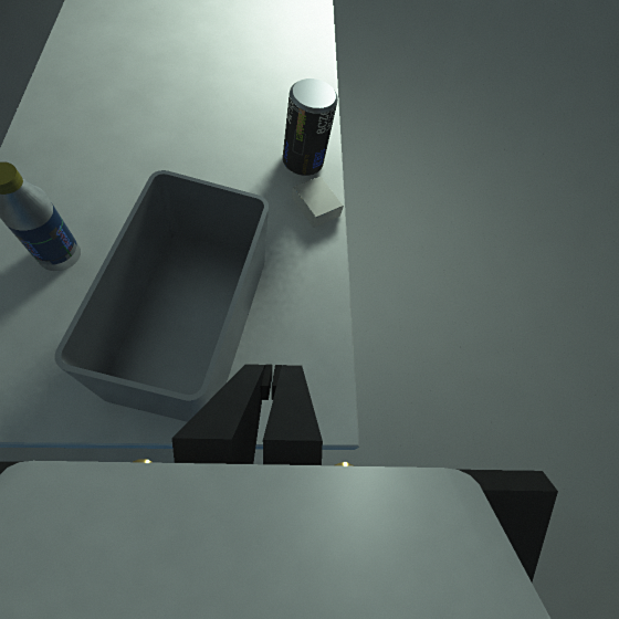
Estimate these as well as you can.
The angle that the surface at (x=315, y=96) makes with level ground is 0°.
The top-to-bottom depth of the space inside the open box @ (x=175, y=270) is 4.5 inches.
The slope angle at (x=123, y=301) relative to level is 90°.
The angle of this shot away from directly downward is 27°.
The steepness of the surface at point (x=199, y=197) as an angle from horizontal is 90°.
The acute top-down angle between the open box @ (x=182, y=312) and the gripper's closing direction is 79°.
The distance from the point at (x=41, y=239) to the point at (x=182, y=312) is 6.8 inches.
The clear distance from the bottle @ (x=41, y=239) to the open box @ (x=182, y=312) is 3.7 inches.
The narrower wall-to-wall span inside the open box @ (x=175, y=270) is 4.9 inches.
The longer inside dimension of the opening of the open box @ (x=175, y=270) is 9.0 inches.
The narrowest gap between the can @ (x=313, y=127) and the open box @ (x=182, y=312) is 6.3 inches.
